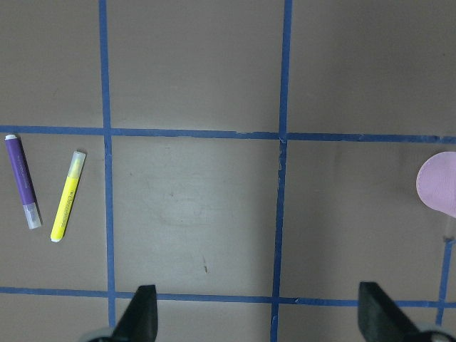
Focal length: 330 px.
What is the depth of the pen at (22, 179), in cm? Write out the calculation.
Physical span ≈ 13.4 cm
Edge pixels: (10, 135), (36, 227)
Span in pixels = sqrt((36 - 10)^2 + (227 - 135)^2) = 96 px
Distance from the camera = focal length * physical span / span in pixels = 330 * 13.4 / 96 = 46.1 cm
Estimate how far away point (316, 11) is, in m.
0.426
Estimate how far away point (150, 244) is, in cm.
47.6
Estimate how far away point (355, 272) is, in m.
0.475
